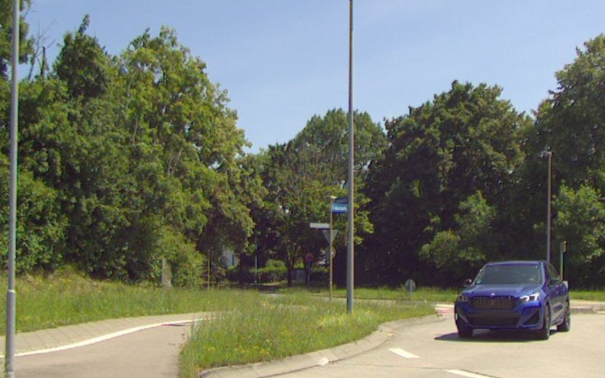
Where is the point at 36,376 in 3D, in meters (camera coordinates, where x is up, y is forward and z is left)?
(-2.41, 9.94, 3.60)

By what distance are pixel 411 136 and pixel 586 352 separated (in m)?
53.1

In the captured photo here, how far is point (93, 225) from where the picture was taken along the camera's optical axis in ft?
87.0

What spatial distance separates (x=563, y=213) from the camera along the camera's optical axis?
170 feet

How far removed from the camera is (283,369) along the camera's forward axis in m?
11.0

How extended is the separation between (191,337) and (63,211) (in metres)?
13.8

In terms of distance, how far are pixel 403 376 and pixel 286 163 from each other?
59.2 meters

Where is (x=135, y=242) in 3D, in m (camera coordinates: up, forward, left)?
(-1.99, 28.94, 6.44)

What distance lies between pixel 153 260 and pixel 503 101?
43.3 metres

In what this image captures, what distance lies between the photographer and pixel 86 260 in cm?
2671

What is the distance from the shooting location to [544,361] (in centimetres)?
1152

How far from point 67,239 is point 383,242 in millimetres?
42013

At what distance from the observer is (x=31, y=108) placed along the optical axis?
24.8 meters

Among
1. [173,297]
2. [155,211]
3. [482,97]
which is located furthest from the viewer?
[482,97]

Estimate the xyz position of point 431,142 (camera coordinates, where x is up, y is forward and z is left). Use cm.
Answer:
(360, 6376, -1045)

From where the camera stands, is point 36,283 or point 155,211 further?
point 155,211

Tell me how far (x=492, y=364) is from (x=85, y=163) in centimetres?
1769

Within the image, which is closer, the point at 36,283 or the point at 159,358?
the point at 159,358

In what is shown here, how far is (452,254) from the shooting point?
56766mm

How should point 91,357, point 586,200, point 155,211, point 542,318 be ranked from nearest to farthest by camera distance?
point 91,357 → point 542,318 → point 155,211 → point 586,200

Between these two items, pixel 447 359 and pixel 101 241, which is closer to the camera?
pixel 447 359

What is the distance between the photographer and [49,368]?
1048 cm

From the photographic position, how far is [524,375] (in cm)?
1021
